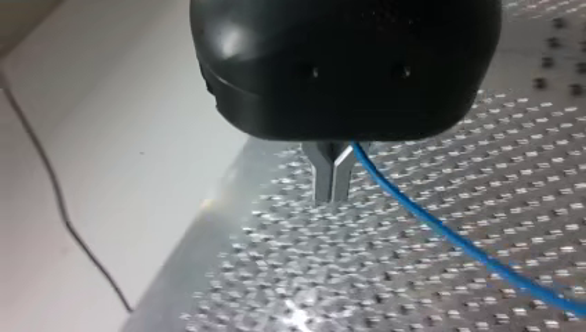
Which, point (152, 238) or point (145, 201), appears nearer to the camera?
point (152, 238)

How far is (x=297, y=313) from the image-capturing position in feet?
1.10

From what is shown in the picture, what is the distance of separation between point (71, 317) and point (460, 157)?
38.3 cm

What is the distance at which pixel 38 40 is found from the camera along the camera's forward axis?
0.71m

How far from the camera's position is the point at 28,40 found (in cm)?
72.1

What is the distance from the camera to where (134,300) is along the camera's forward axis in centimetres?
37.8

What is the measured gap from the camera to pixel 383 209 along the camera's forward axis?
0.37m

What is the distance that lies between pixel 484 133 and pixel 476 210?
8.3cm

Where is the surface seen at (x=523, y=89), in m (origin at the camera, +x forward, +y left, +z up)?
(0.404, -0.216, 0.086)

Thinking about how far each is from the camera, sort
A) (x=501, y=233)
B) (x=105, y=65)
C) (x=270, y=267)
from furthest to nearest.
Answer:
(x=105, y=65)
(x=270, y=267)
(x=501, y=233)

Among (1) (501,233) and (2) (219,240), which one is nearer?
(1) (501,233)

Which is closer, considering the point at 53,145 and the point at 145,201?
the point at 145,201

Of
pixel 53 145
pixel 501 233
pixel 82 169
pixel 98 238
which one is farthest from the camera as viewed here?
pixel 53 145

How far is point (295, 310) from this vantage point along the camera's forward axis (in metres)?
0.34

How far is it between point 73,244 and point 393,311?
325 mm

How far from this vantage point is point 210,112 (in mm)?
497

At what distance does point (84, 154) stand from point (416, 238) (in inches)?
15.73

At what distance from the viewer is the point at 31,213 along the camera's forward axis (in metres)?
0.47

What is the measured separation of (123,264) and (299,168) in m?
0.19

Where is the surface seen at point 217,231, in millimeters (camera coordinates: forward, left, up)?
(397, 76, -50)

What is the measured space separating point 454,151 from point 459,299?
0.451 ft

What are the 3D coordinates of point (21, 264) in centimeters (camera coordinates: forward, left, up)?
(43.6, 28.6, -8.9)

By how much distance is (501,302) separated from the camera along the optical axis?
303mm
